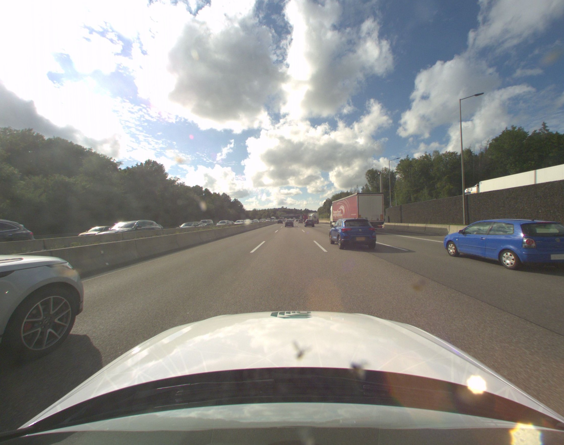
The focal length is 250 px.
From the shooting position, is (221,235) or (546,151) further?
(546,151)

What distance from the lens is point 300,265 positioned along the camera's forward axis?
7975 millimetres

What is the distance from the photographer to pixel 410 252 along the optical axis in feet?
34.9

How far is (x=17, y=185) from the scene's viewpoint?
31.4m

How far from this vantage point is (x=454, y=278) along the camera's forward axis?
596 centimetres

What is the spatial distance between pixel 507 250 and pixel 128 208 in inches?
2355

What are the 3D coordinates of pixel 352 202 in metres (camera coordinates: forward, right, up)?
(25.64, 7.38, 2.08)

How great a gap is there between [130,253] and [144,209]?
185ft

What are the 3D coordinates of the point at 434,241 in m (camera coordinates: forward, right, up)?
(15.26, 9.56, -1.15)

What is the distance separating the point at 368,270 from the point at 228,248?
841 cm

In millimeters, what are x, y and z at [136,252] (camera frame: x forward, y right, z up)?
(10159, -5895, -1194)

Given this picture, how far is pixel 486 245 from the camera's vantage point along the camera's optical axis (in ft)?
25.3

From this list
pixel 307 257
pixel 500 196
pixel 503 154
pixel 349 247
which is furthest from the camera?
pixel 503 154

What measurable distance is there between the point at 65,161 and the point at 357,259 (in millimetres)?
84650

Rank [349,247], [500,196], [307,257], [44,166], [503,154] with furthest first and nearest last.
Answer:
[503,154], [44,166], [500,196], [349,247], [307,257]

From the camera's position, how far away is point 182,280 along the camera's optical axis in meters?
6.40

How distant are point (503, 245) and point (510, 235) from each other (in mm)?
312

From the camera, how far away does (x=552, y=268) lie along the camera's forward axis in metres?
5.75

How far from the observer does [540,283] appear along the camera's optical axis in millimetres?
5356

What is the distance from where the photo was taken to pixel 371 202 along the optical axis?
2259 cm

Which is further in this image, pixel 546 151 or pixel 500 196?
pixel 546 151

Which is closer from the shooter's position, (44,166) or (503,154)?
(44,166)

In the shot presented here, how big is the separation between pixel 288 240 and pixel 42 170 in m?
64.6
